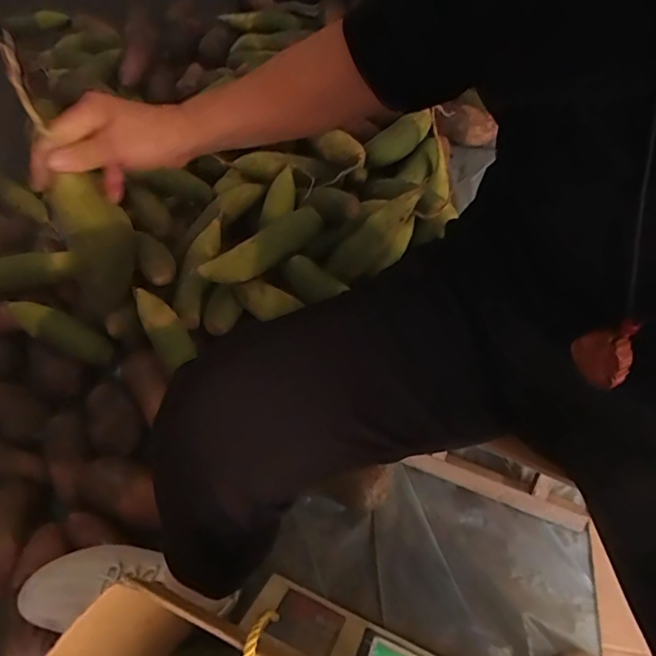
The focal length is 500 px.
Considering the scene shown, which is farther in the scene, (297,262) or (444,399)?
(297,262)

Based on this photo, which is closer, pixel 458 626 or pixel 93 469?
pixel 458 626

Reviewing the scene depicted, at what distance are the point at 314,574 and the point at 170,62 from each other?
1.19m

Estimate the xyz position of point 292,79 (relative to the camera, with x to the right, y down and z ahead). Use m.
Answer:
(-0.030, -0.215, 0.433)

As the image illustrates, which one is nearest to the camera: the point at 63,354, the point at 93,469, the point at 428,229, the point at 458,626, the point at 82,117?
the point at 82,117

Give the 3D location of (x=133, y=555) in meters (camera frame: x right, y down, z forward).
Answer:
(-0.230, 0.270, 0.595)

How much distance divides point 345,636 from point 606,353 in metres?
0.48

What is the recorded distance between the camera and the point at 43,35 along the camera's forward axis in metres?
1.41

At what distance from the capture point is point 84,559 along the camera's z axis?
57.9 cm

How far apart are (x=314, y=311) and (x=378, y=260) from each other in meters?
0.41

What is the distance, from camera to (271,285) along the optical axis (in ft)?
2.54

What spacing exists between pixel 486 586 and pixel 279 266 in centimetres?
53.1

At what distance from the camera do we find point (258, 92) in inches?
16.82

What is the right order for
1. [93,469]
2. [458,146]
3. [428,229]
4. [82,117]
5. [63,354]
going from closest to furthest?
[82,117], [93,469], [63,354], [428,229], [458,146]

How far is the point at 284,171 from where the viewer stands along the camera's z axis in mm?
852

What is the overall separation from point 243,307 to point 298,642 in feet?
1.51

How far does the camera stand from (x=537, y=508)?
0.68 meters

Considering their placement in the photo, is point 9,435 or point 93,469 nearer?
point 93,469

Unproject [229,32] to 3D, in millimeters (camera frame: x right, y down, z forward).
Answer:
(-250, -750, 1275)

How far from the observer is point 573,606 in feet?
2.07

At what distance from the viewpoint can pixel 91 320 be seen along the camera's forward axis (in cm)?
79.2

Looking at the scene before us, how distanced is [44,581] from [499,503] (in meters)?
0.57

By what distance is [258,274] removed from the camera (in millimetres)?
782
